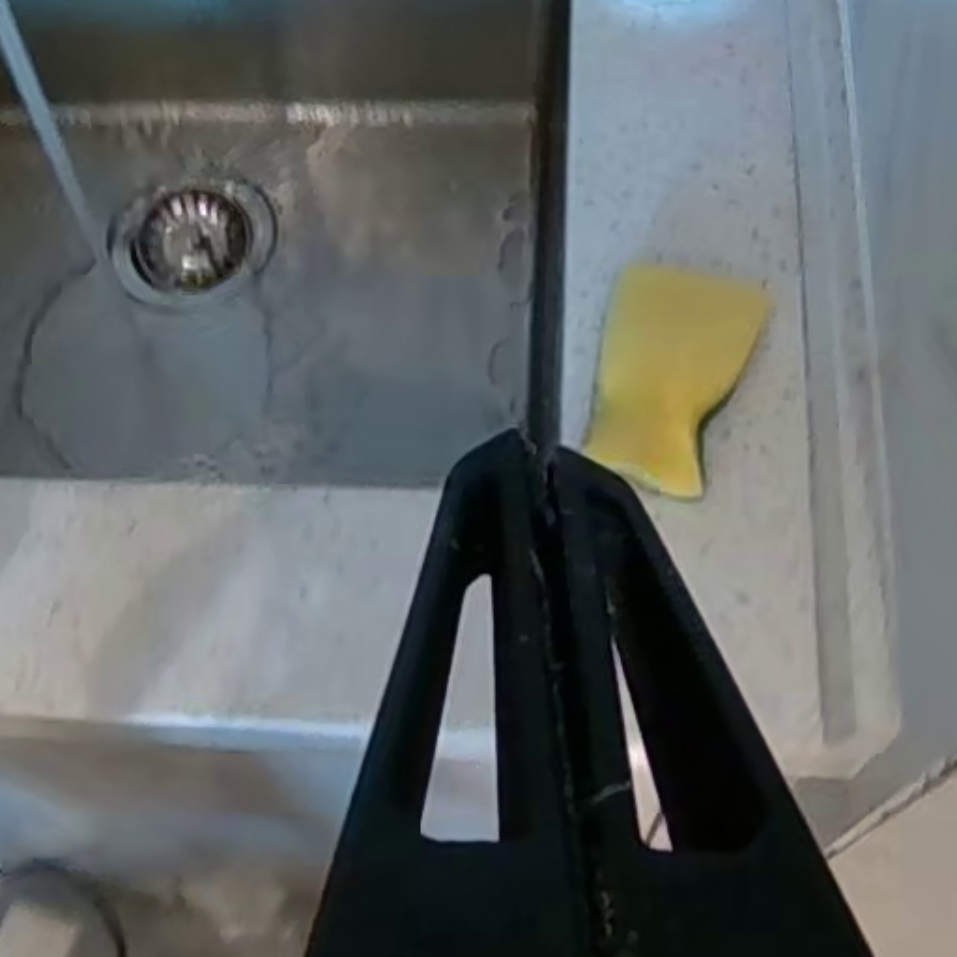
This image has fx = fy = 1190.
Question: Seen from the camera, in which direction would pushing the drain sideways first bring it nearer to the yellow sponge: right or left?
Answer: right

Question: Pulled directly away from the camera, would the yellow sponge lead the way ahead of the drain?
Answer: no

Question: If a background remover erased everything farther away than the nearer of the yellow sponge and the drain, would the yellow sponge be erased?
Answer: no

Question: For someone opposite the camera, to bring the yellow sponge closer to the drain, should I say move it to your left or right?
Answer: right

